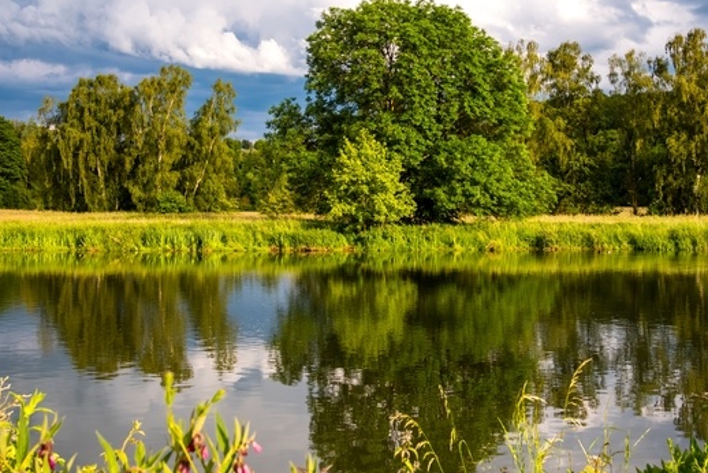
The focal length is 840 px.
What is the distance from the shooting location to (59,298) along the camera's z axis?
70.7 ft

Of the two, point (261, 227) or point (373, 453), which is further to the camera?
point (261, 227)

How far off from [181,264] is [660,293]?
1716 centimetres

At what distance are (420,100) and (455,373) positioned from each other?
86.4 ft

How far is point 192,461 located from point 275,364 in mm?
11674

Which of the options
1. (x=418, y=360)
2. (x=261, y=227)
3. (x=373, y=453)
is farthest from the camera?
(x=261, y=227)

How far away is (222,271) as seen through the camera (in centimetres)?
2882

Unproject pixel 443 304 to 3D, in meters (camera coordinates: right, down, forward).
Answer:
(2.19, 1.62, 20.31)

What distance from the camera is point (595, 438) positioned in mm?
9049

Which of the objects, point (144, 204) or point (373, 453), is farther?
point (144, 204)

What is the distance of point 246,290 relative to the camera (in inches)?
939

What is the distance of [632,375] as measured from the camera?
12221 mm

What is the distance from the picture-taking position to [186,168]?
182 feet

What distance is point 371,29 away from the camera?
37913mm

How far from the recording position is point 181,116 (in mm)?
55218

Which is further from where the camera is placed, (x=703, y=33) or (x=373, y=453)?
(x=703, y=33)

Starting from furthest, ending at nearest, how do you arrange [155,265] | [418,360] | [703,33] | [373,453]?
1. [703,33]
2. [155,265]
3. [418,360]
4. [373,453]

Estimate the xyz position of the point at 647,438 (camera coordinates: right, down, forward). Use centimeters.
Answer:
(311, 213, 886)

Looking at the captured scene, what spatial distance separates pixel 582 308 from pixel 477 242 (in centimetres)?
1584

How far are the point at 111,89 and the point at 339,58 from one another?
20499 millimetres

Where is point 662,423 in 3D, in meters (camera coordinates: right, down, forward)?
(3.52, 2.12, 9.52)

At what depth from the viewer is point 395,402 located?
10.8 m

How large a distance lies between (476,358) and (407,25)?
87.8 ft
